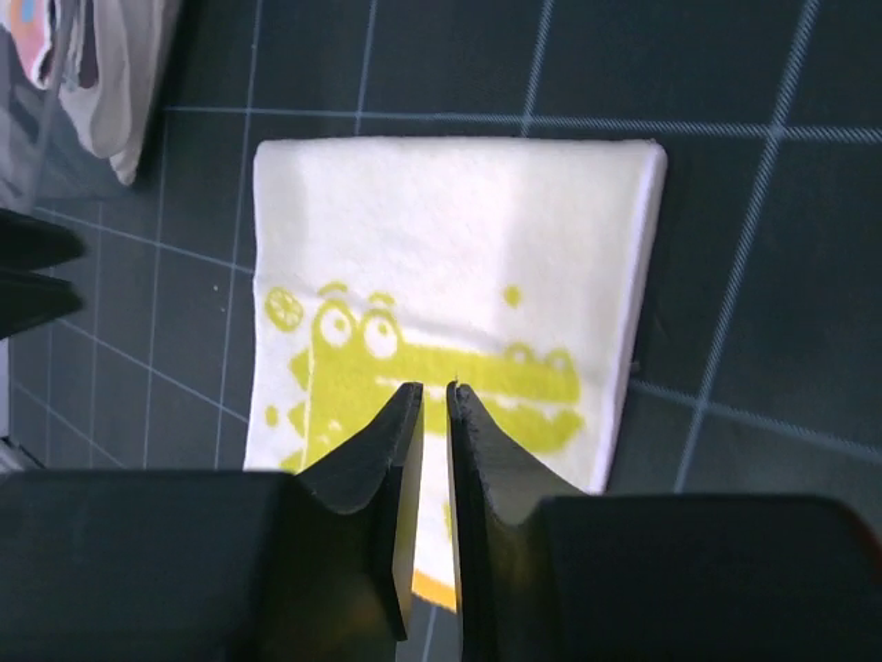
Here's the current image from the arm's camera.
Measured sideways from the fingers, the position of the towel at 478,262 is two centimetres to the right.
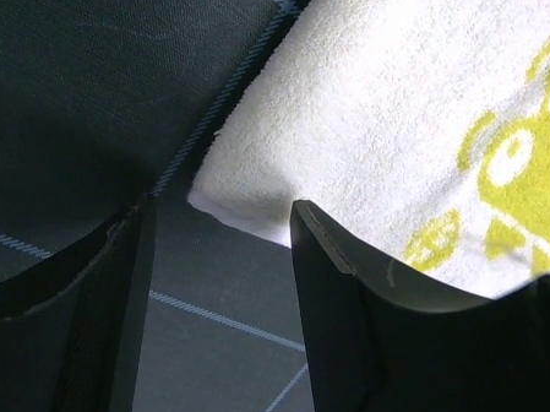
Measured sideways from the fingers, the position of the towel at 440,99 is eight centimetres to the right.
